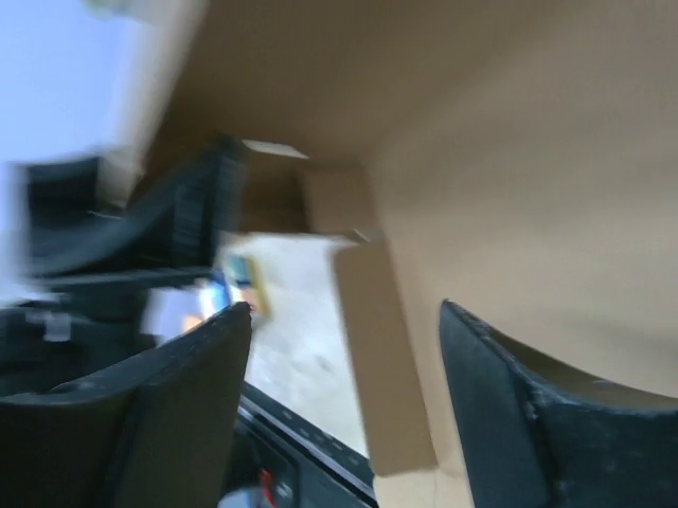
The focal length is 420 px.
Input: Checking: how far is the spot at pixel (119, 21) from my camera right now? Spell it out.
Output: Twenty-six inches.
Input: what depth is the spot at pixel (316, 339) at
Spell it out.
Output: Seventeen inches.
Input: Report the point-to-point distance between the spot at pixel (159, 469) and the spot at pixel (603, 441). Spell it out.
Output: Three inches.
